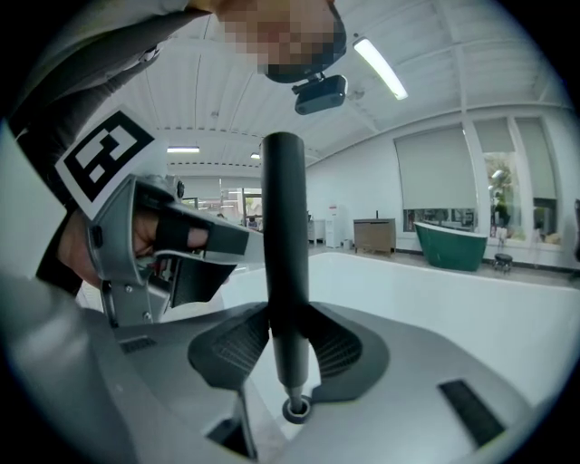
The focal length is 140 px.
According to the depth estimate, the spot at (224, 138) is 241 cm from the camera.
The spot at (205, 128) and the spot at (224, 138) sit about 46 cm from each other.
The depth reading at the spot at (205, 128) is 210 cm.
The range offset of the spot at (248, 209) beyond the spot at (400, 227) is 231 cm.
